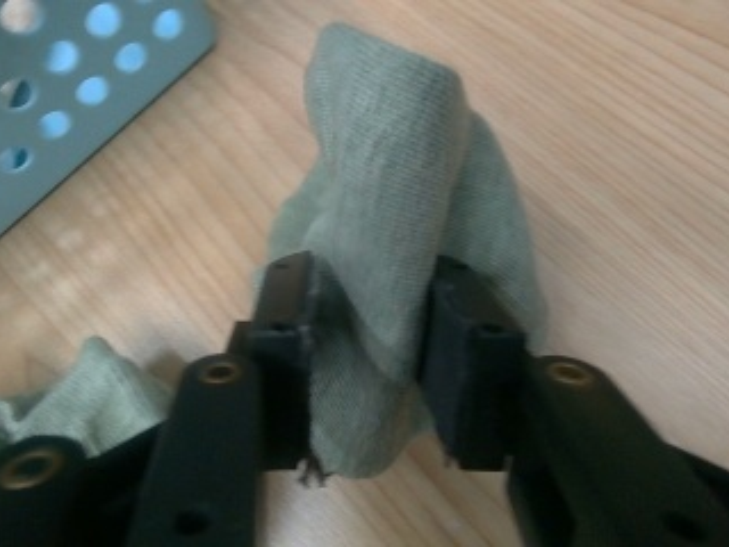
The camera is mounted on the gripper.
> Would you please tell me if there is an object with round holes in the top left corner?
Yes, there is
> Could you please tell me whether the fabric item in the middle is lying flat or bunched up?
Bunched up
> I need to know which of the surface at <408, 115> and the surface at <7, 311> is farther from the camera.
the surface at <7, 311>
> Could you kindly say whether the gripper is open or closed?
The gripper is closed around the piece of fabric.
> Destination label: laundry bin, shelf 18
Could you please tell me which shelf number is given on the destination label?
Shelf 18
